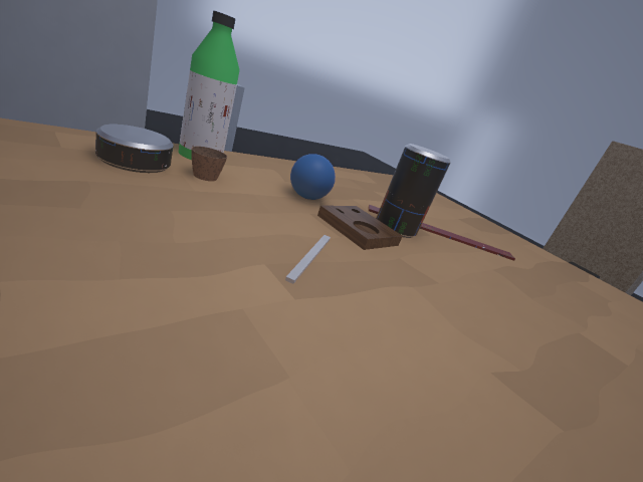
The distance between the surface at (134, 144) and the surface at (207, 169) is 8.7 centimetres.
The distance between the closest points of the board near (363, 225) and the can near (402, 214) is 1.6 centimetres.
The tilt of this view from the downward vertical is 66 degrees.
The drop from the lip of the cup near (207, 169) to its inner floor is 2.9 centimetres.
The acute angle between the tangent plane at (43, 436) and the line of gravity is 90 degrees.
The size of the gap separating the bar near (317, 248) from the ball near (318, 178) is 10.3 centimetres.
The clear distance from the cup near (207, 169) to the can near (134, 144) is 2.2 centimetres.
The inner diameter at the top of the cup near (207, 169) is 4.4 centimetres.
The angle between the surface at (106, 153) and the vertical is 0 degrees.
